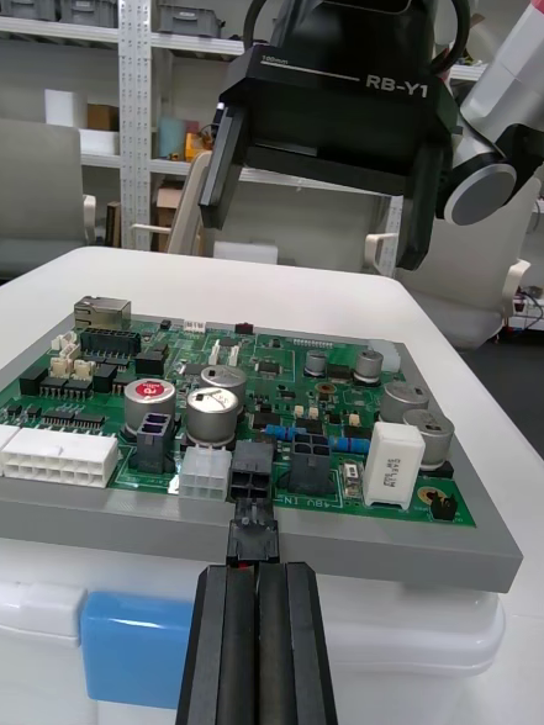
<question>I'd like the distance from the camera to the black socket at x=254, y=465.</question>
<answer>Estimated at 14.2 centimetres.</answer>
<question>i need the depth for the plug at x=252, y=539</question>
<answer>12.0 centimetres from the camera.</answer>
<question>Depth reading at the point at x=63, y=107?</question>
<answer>Maybe 268.4 centimetres.</answer>
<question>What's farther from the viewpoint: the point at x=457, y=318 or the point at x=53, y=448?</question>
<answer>The point at x=457, y=318 is the farther one.</answer>
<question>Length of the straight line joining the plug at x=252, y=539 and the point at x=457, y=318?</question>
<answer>They're about 185.6 centimetres apart.</answer>
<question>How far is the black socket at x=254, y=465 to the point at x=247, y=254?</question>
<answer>Looks like 279.0 centimetres.</answer>
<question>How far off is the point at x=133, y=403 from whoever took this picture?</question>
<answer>It's 16.3 centimetres away.</answer>
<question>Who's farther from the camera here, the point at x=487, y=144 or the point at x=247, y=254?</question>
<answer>The point at x=247, y=254 is further away.</answer>
